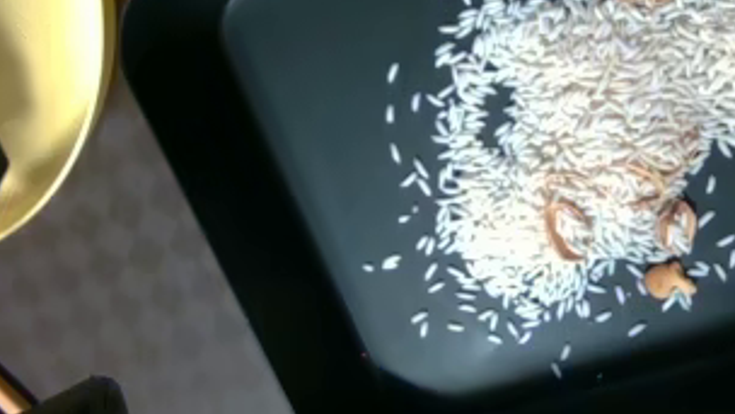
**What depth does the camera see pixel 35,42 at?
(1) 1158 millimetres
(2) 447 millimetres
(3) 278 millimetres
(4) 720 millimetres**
3

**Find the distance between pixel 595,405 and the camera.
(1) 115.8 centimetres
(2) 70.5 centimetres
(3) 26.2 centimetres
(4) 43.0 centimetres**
3

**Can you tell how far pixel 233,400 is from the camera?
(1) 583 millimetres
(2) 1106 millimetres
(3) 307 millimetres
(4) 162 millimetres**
3

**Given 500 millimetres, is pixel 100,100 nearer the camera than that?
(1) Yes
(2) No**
1

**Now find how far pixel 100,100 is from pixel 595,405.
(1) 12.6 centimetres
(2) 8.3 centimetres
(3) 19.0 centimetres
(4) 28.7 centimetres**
3

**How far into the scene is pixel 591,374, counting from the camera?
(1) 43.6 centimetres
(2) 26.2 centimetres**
2

